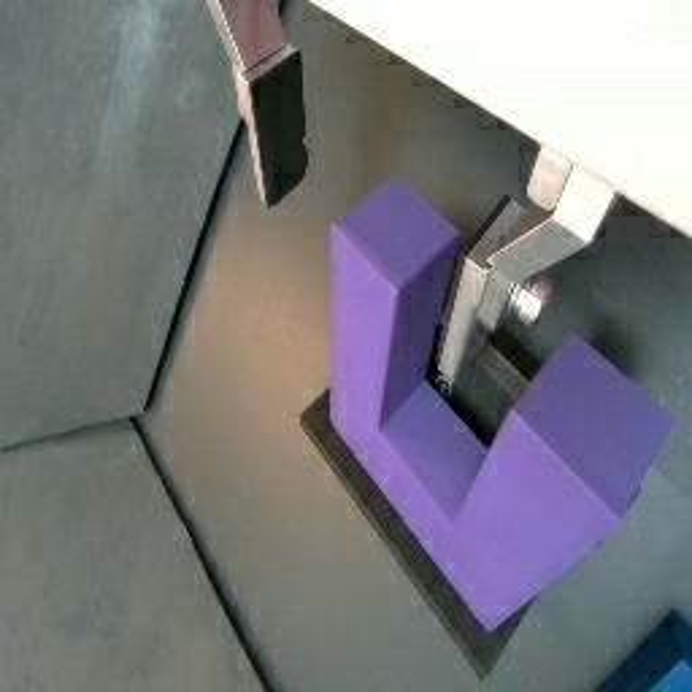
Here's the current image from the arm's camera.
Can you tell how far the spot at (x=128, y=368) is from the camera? I'd estimate 0.339 metres.
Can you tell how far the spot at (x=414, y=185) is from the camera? I'd estimate 0.222 metres.
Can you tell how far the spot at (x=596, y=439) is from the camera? I'd estimate 0.103 metres.
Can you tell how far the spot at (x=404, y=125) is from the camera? I'd estimate 0.225 metres.
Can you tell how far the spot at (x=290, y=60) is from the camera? I'd estimate 0.131 metres.
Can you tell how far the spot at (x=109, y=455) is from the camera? I'd estimate 0.354 metres.
